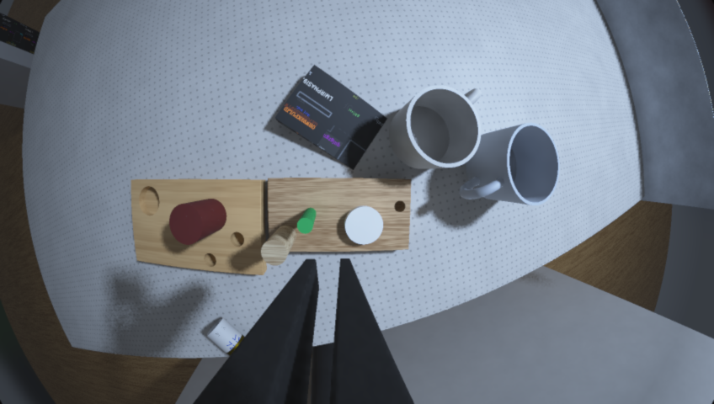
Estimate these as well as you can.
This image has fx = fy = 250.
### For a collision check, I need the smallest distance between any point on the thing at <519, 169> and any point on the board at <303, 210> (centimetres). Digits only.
5.2

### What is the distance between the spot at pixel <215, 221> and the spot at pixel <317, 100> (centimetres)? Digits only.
15.5

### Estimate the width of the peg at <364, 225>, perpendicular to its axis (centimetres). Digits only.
3.7

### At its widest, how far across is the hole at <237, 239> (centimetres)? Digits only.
1.6

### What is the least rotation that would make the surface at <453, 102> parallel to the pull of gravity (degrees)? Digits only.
0

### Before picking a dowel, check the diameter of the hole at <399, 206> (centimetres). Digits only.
1.2

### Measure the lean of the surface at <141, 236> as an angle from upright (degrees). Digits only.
90

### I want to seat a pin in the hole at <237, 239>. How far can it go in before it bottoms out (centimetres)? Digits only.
1.6

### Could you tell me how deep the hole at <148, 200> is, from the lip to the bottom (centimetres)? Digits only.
1.2

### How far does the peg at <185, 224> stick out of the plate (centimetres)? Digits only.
5.6

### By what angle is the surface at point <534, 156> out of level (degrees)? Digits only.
90

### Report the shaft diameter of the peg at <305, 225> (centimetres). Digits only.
1.2

